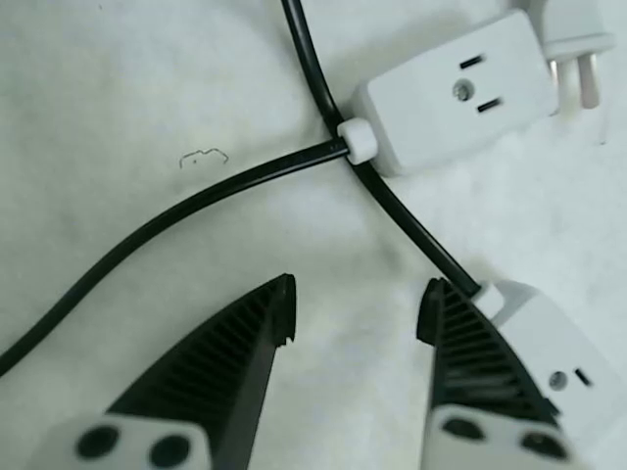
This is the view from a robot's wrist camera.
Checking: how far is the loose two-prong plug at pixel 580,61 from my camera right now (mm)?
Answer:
135 millimetres
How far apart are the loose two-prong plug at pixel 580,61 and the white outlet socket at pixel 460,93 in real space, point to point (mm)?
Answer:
47 millimetres
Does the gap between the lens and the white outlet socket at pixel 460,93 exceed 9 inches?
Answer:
No
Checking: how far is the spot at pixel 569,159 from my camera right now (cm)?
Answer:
14 centimetres
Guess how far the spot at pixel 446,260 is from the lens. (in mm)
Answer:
129 millimetres
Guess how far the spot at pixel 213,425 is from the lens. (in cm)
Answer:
8 centimetres
